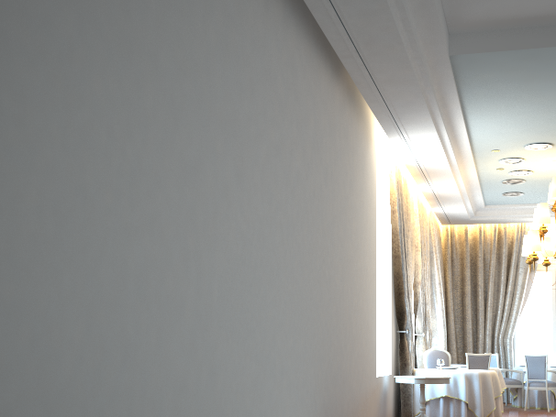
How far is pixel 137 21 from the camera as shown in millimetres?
4384

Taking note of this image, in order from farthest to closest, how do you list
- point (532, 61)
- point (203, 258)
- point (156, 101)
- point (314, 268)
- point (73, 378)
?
point (532, 61)
point (314, 268)
point (203, 258)
point (156, 101)
point (73, 378)

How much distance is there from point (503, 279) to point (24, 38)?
16279 millimetres

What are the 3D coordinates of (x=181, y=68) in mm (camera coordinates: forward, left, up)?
(4931, 577, 836)

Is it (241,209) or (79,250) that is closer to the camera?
(79,250)

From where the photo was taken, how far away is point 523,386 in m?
16.5

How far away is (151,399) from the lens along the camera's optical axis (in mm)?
4355

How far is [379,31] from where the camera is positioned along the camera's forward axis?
7.60 m

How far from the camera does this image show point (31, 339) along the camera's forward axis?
10.9 feet

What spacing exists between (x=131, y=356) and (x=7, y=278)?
3.70 feet

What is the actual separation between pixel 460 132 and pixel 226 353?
285 inches

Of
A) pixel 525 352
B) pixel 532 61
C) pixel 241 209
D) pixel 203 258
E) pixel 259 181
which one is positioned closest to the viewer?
pixel 203 258

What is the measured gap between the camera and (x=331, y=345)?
8530mm

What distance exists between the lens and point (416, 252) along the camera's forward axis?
49.0 ft

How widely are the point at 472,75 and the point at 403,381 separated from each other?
15.0ft

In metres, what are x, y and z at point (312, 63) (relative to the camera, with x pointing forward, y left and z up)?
(8.11, -0.34, 1.42)

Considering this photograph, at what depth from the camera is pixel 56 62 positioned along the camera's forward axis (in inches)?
142

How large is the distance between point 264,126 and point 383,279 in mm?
6668

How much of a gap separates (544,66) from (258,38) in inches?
164

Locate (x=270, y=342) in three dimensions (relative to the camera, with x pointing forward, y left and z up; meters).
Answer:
(6.45, 0.06, -1.07)

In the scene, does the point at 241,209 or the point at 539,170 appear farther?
the point at 539,170

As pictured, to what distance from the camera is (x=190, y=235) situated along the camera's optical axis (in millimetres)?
4961

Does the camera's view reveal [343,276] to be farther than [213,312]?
Yes
